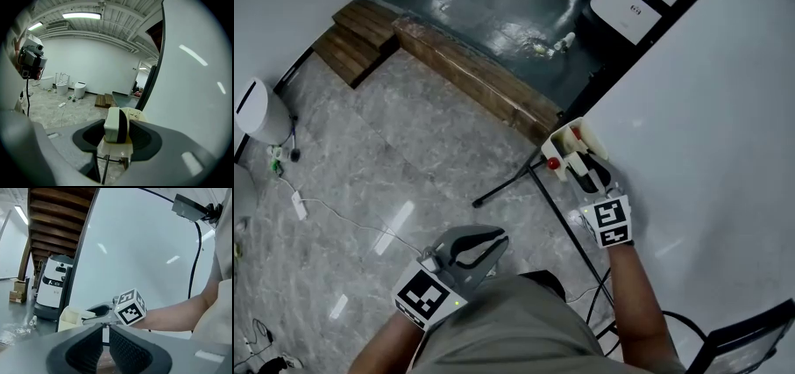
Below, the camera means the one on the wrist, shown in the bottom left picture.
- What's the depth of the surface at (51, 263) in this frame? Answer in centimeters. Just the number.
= 130.9
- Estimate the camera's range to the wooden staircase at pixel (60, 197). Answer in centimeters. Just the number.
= 118.5
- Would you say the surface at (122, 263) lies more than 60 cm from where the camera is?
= No.
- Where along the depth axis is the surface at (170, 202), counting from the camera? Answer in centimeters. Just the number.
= 48.8
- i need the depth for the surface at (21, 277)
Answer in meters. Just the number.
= 1.774
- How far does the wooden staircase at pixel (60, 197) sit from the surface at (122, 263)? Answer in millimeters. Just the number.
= 1801
